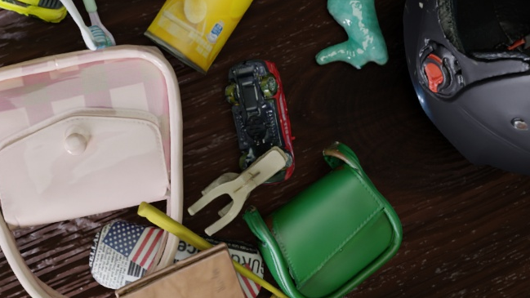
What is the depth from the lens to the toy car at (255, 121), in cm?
71.7
